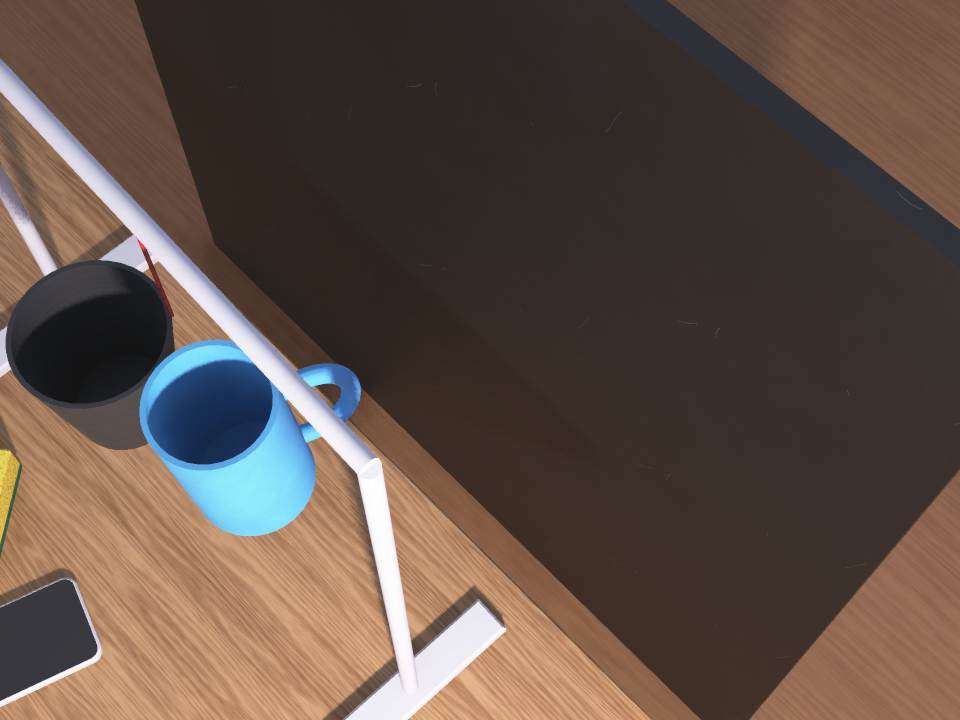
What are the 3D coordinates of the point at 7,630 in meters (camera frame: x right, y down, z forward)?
(-0.347, 0.199, 1.063)

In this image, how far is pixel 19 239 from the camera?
121.3 centimetres

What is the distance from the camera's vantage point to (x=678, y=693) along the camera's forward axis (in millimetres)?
1844

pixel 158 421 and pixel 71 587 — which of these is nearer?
pixel 158 421

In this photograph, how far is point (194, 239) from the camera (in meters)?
2.146

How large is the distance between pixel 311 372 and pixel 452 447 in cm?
119.5

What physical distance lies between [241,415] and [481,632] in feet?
1.177

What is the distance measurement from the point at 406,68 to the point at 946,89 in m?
1.341

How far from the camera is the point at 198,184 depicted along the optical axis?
6.488 ft

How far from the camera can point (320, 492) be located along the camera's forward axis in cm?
111.8

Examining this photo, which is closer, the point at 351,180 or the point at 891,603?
the point at 351,180

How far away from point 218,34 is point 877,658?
1.136m

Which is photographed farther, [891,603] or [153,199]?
[153,199]

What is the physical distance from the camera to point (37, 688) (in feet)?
3.442

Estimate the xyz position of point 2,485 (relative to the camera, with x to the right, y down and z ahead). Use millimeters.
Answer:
(-358, 94, 1086)

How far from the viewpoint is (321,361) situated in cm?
206.1

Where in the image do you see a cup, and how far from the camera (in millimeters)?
[91, 347], 873 millimeters

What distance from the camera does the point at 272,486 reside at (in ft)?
2.328
